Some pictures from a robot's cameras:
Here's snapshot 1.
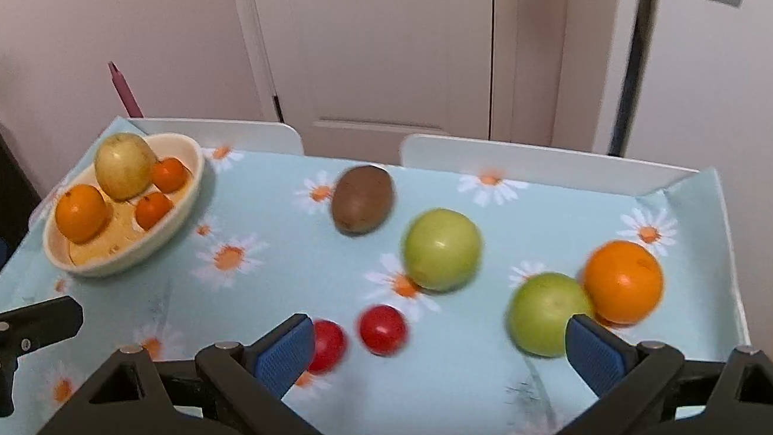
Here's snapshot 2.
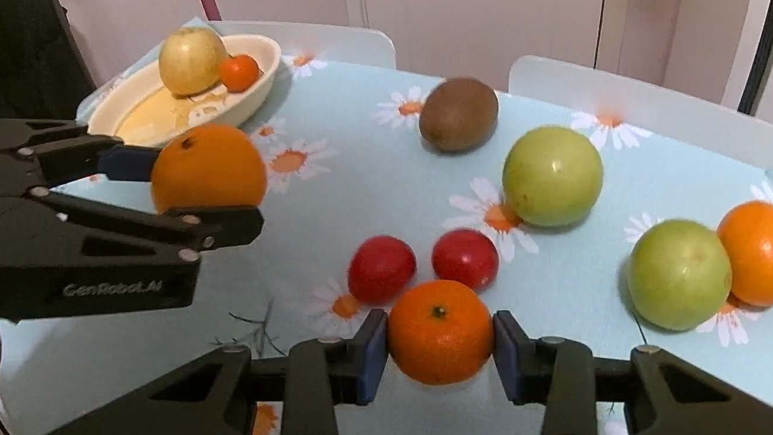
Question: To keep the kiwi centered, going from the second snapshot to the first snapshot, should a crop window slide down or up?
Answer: down

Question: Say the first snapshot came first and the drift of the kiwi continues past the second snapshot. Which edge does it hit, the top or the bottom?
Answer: the top

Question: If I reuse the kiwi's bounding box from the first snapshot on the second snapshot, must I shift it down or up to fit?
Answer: up

